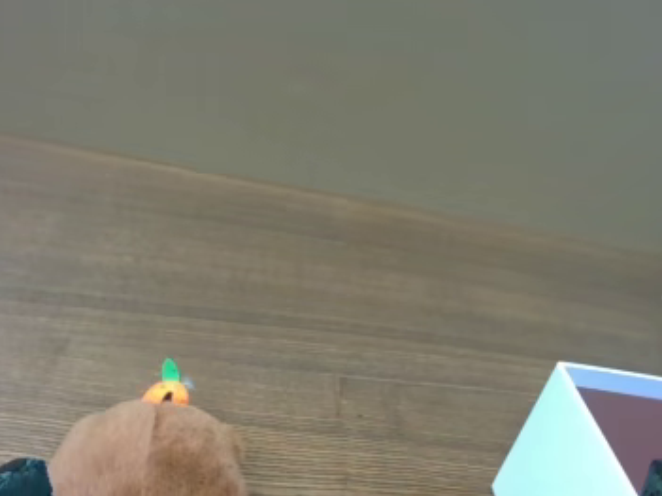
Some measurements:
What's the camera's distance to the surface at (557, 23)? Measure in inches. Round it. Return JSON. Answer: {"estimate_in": 22}
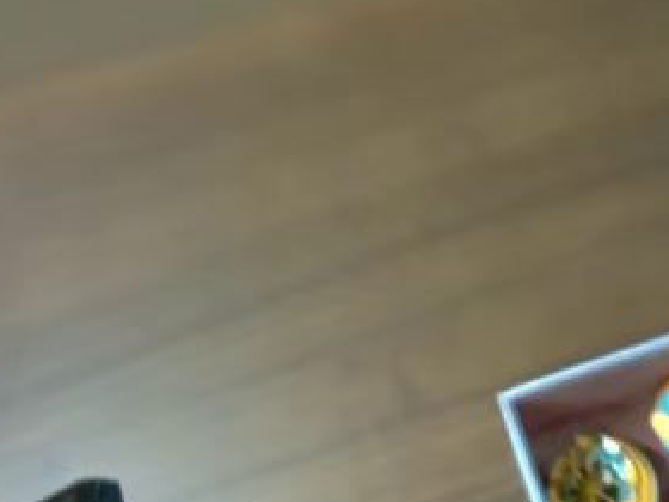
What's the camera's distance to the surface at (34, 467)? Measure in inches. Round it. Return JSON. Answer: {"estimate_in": 19}
